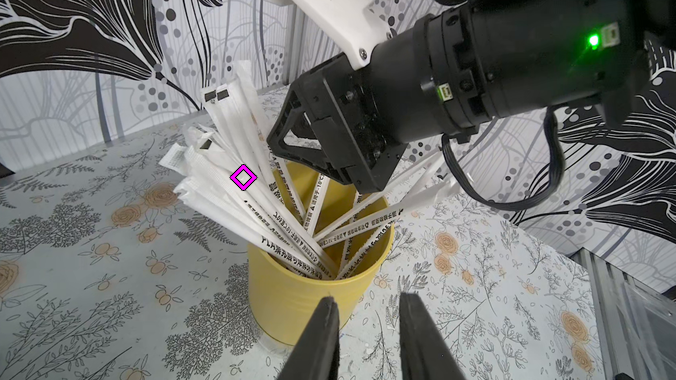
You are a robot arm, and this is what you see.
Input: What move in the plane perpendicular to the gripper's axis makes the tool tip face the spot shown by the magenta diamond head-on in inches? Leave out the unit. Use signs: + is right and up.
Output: (-2.8, 0.2)
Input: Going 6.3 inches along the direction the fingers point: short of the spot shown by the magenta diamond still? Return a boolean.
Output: false
